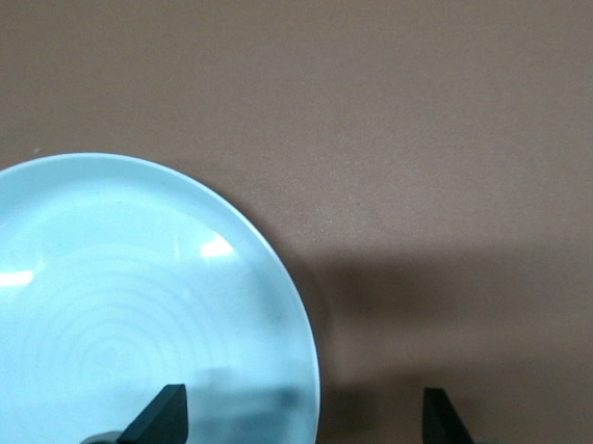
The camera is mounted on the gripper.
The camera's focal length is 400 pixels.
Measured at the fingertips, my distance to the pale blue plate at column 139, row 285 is 3.4 in.
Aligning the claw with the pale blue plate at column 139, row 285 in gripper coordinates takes 2.9 in left and 1.7 in up.
